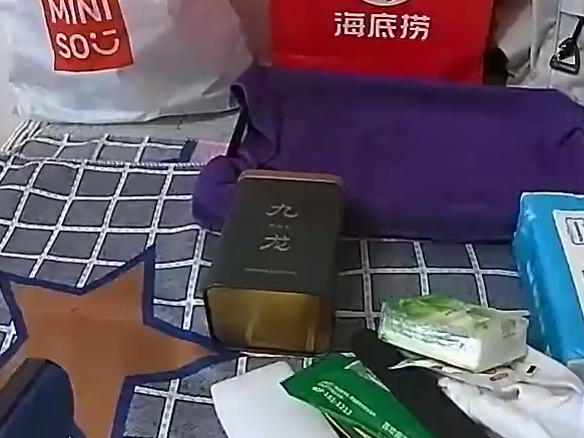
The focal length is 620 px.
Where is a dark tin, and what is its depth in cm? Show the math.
Location: (275, 260)
Edge pixels: (214, 255), (338, 268)
Span in the image = √((338 - 214)² + (268 - 255)²) = 125 px
Actual span ≈ 7.9 cm
Distance from the camera = focal length · actual span / span in the image = 620 · 7.9 / 125 = 39.2 cm
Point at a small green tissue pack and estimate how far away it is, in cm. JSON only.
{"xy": [453, 332], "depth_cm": 32.4}
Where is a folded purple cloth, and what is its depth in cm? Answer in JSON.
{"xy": [403, 144], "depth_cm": 59.1}
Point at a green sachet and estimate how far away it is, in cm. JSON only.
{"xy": [393, 420], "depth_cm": 31.2}
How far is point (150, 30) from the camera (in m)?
0.519
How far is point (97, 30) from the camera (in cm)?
51.4
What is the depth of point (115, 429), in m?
0.339
